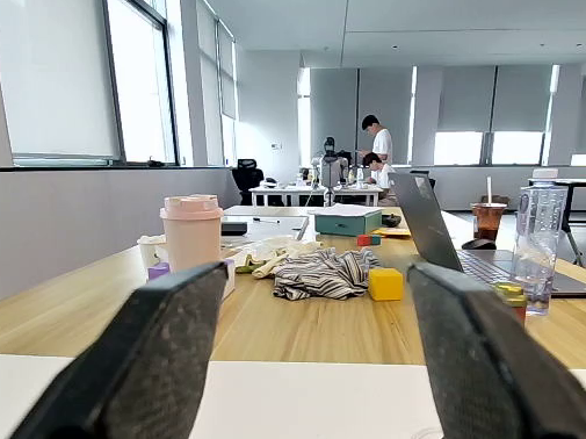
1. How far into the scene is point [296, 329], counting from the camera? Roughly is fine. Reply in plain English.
Point [296, 329] has a depth from the camera of 48 cm.
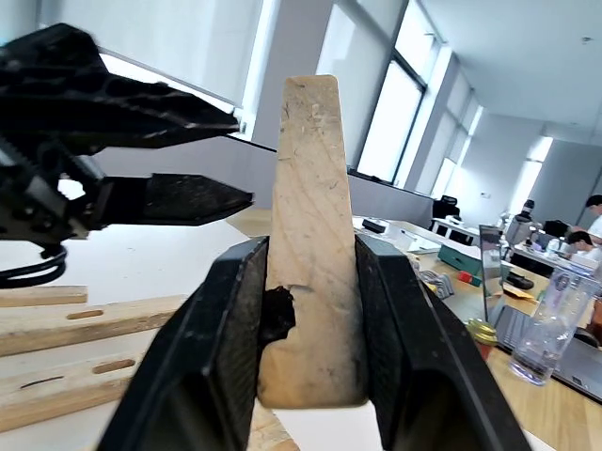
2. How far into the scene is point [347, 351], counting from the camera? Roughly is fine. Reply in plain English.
Point [347, 351] has a depth from the camera of 7 cm.
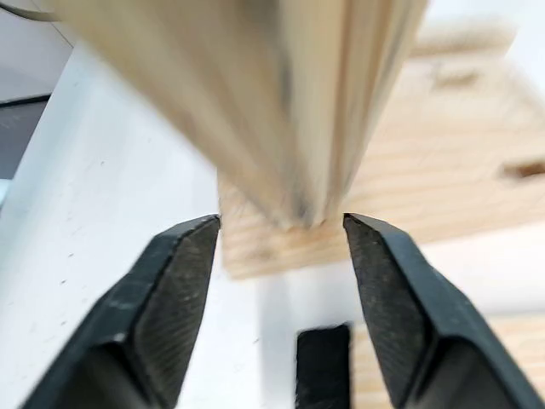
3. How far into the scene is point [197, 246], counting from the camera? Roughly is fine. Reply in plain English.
Point [197, 246] has a depth from the camera of 8 cm.
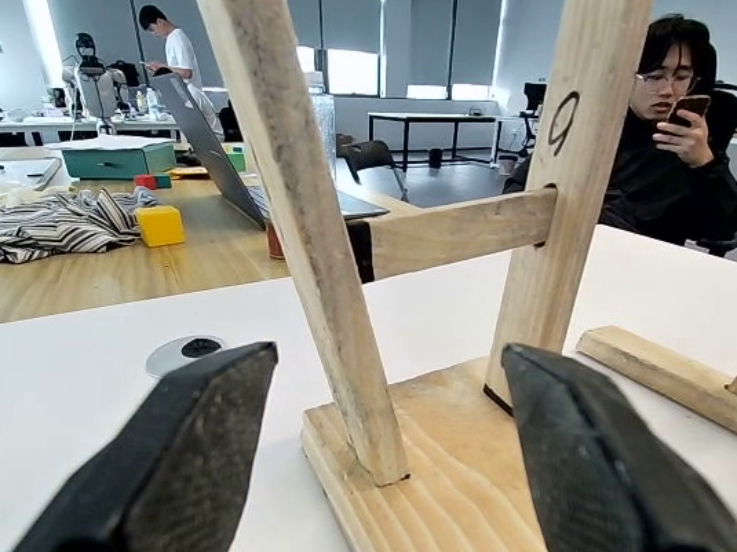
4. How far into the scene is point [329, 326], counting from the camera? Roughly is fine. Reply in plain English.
Point [329, 326] has a depth from the camera of 15 cm.
